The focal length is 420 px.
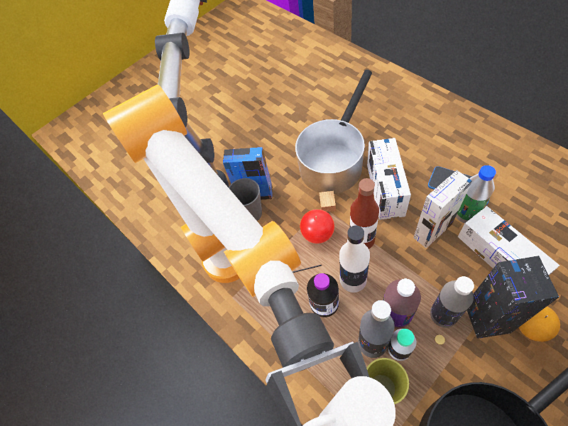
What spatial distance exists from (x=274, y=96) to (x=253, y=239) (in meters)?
0.74

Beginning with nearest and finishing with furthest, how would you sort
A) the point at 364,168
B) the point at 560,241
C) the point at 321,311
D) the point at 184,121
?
1. the point at 184,121
2. the point at 321,311
3. the point at 560,241
4. the point at 364,168

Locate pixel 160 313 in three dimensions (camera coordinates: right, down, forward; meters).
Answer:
(-0.567, 0.459, 1.911)

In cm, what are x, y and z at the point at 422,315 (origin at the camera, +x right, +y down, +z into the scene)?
(29.4, 21.9, 89.0)

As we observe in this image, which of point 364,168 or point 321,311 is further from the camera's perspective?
point 364,168

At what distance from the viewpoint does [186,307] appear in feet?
6.27

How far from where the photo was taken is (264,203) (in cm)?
108.3

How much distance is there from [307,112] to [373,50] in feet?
5.41

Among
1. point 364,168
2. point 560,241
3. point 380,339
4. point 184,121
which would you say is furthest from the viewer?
point 364,168

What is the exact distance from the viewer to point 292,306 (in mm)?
612

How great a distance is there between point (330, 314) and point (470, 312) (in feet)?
0.95

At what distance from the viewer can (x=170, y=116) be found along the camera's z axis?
2.057ft

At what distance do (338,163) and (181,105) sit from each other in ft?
1.54

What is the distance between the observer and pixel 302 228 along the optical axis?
970mm

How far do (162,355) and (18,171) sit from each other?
1504 millimetres

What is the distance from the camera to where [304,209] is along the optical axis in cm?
105.8

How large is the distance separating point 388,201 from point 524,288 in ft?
1.14

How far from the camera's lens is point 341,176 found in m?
1.01

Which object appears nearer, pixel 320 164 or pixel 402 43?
pixel 320 164

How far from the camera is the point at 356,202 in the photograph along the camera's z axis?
0.85 metres

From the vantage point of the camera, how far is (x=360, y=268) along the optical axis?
2.681 feet

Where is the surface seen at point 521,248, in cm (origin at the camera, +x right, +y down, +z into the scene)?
(49.3, 7.3, 86.8)
